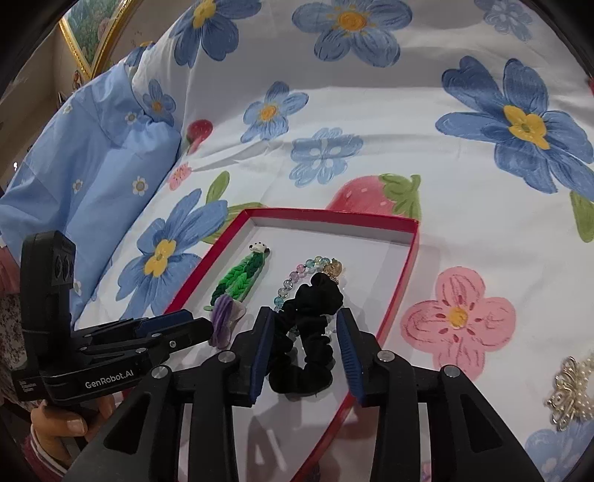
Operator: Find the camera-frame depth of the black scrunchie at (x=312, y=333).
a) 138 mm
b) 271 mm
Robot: a
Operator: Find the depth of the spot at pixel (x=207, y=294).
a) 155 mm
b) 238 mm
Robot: b
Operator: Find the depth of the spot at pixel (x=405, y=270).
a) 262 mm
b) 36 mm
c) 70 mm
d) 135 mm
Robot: d
